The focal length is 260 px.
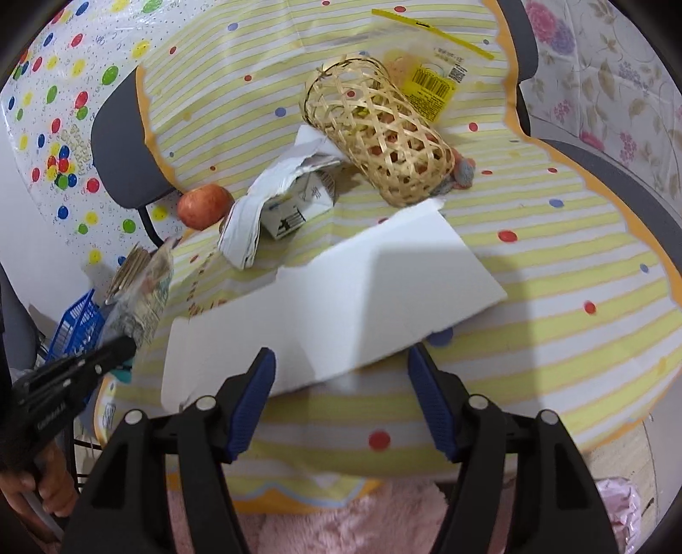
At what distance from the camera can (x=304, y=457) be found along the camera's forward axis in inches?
4.10

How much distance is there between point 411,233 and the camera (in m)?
0.159

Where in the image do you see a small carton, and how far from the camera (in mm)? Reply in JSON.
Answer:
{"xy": [293, 205], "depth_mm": 224}

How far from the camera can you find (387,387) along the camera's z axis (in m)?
0.114

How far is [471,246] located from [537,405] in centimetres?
11.3

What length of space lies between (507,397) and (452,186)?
0.195m

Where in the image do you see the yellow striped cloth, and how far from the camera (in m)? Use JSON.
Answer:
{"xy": [554, 264], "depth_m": 0.131}

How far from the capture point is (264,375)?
0.102 m

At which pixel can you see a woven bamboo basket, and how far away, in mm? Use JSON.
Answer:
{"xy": [380, 137], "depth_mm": 168}

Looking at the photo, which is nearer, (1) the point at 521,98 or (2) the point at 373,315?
(2) the point at 373,315

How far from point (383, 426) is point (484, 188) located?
0.727 ft

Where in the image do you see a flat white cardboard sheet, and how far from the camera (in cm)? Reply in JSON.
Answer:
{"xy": [341, 294], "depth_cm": 15.0}

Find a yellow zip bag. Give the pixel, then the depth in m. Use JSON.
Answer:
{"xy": [431, 81], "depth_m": 0.191}

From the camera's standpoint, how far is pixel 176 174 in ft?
1.140

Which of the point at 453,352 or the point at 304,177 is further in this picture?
the point at 304,177

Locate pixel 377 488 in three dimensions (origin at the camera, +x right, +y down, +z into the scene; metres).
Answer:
(0.017, 0.090, 0.092)

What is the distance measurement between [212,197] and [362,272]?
302 mm

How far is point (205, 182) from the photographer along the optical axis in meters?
0.363

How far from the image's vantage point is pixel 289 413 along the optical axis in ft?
0.398

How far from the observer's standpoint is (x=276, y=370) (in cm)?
13.3

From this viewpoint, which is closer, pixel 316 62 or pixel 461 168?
pixel 461 168

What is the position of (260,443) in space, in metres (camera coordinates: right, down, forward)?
(-0.044, 0.087, 0.123)
